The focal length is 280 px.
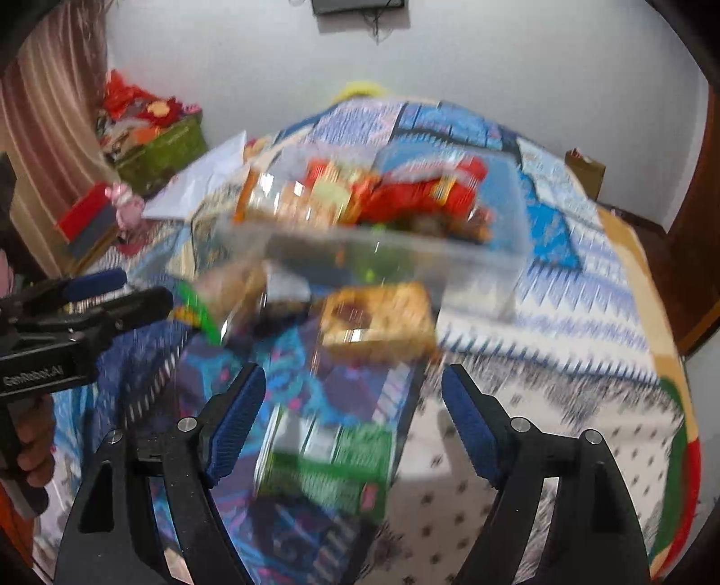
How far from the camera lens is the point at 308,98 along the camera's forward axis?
112.8 centimetres

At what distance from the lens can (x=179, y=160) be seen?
1.190 m

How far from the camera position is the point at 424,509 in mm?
113

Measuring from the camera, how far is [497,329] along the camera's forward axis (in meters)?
0.188

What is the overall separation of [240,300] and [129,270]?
0.324 meters

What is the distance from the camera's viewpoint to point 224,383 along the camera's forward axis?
7.36 inches

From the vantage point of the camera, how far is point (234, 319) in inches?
6.93

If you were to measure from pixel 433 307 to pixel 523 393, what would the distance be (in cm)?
9.6

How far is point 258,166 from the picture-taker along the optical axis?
1.370 feet

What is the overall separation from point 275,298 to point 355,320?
0.196 feet

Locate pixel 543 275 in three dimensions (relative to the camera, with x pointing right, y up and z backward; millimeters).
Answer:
(176, 21, -211)

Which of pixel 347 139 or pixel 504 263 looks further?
pixel 347 139

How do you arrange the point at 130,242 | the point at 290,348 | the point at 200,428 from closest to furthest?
the point at 200,428 < the point at 290,348 < the point at 130,242

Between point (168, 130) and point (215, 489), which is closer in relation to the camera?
point (215, 489)

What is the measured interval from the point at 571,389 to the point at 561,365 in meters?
0.023

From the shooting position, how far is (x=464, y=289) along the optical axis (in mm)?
185

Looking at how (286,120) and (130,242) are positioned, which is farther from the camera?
(286,120)

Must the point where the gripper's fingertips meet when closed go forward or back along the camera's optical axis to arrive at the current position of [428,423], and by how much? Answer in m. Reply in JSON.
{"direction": "forward", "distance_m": 0.022}

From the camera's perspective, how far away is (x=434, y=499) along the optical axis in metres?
0.116

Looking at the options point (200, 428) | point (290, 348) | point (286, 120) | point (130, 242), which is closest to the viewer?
point (200, 428)

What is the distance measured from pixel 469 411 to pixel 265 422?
0.433ft

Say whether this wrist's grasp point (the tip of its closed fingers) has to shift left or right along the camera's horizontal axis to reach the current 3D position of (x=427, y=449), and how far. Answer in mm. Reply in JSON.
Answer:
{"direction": "right", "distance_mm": 42}

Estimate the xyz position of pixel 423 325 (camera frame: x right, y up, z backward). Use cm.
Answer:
(4.4, -1.6, -16.8)

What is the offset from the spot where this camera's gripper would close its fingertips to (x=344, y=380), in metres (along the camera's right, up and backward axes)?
(-0.006, -0.017, -0.049)

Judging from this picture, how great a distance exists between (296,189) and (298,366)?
137mm

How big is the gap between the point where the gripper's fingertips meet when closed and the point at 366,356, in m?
0.049

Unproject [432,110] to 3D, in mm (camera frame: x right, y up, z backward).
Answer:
(158, 369, -437)
